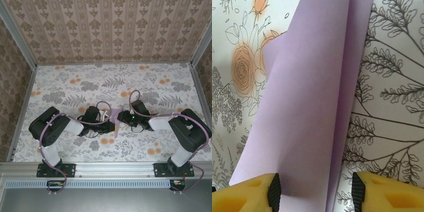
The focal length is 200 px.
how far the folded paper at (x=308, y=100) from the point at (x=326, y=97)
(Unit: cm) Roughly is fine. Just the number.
1
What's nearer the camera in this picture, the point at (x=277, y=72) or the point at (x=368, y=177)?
point at (x=368, y=177)
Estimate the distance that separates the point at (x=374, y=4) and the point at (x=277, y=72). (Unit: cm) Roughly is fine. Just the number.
5
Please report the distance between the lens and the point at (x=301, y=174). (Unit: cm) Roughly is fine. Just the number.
10
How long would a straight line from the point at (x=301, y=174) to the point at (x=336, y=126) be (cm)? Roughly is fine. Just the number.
3
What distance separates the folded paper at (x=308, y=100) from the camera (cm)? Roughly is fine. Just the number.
10
